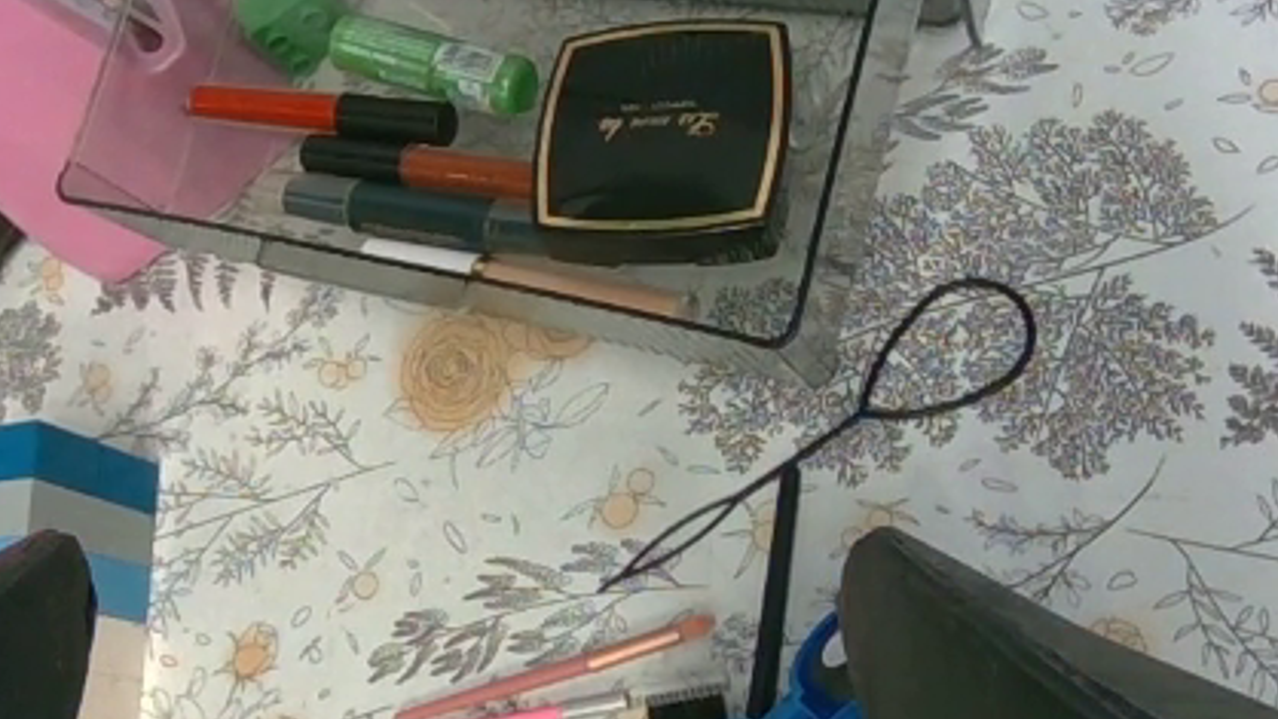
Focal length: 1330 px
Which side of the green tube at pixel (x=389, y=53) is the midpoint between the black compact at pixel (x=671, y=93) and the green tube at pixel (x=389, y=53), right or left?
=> right
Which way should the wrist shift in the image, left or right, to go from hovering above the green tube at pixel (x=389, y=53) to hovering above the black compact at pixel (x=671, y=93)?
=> right
